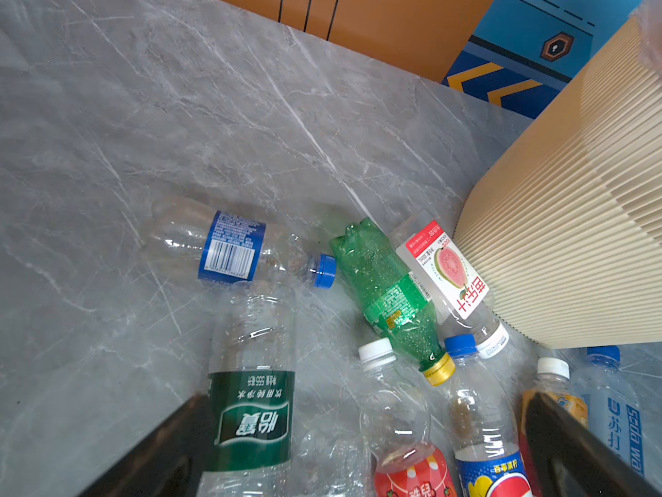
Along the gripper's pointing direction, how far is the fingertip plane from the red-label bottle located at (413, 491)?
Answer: 7.0 centimeters
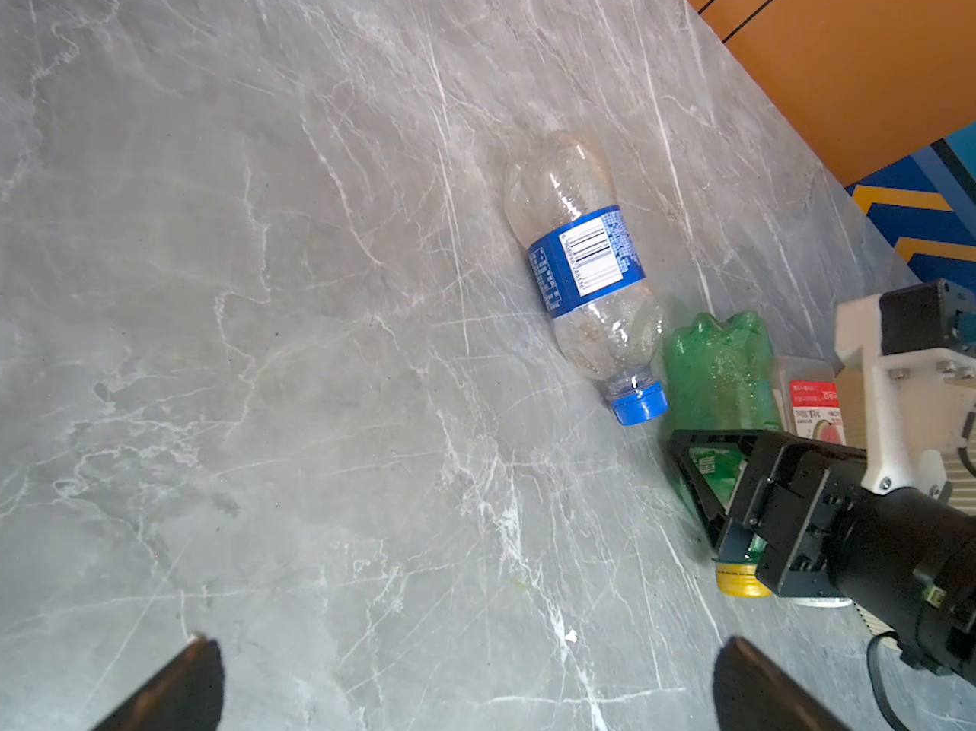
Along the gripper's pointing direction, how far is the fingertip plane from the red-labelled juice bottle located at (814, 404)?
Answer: 24.2 centimeters
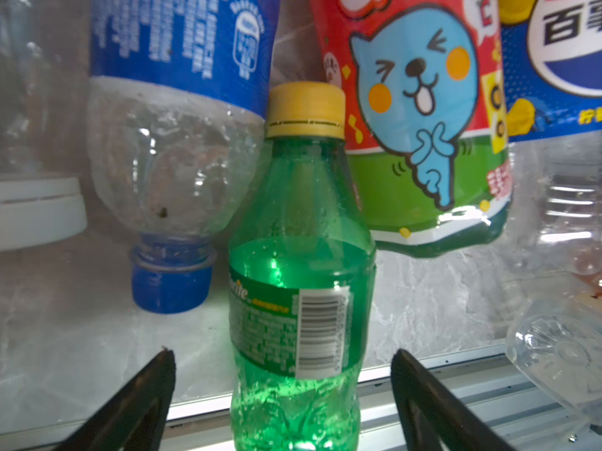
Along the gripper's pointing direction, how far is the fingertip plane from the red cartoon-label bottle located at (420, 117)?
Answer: 2.9 centimeters
